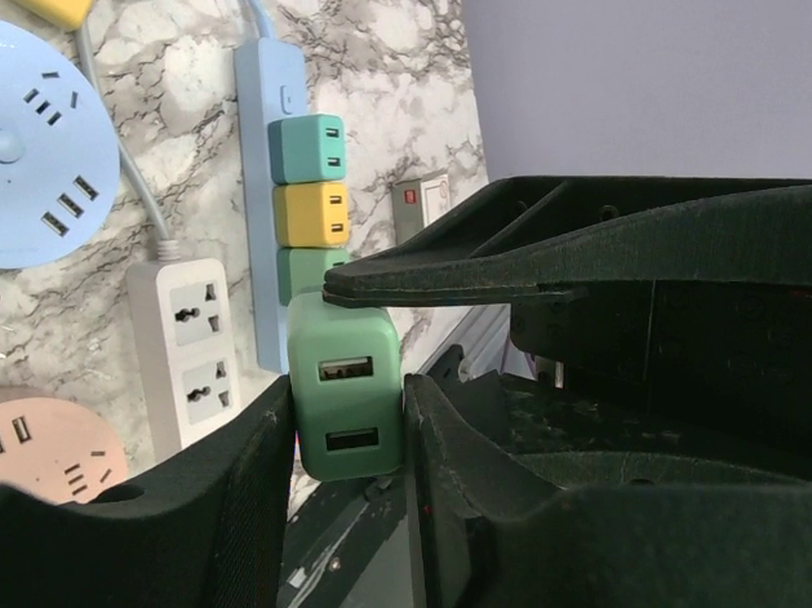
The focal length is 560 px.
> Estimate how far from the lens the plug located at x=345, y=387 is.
0.130 m from the camera.
